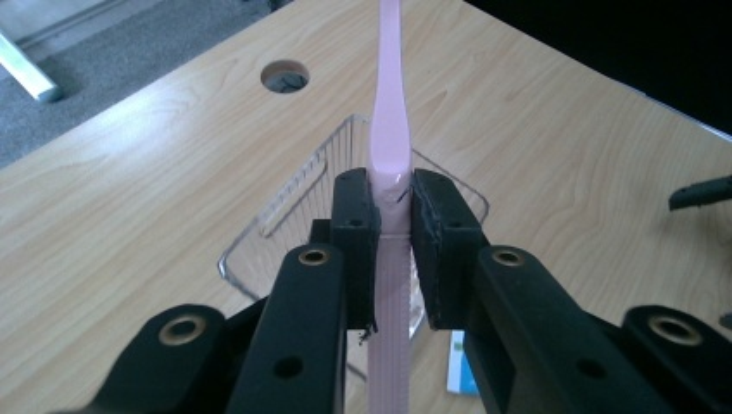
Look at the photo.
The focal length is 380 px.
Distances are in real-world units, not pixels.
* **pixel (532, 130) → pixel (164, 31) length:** 1337 mm
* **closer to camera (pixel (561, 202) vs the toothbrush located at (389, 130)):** the toothbrush located at (389, 130)
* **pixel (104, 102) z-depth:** 1096 mm
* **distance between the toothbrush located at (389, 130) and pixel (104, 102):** 1293 mm
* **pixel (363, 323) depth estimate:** 85 mm
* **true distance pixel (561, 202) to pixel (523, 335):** 310 mm
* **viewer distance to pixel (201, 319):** 62 mm
